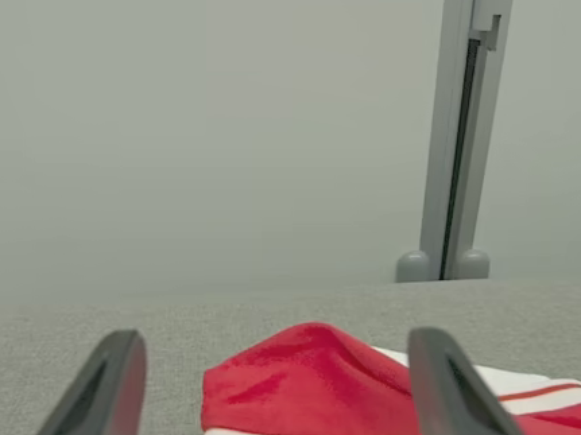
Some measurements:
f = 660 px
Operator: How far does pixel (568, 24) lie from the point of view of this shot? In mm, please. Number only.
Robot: 712
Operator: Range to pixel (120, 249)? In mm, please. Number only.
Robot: 774
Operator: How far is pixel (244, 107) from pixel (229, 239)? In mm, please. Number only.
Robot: 154
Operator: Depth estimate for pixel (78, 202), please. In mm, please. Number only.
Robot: 749
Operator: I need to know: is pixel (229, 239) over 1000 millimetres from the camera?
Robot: No
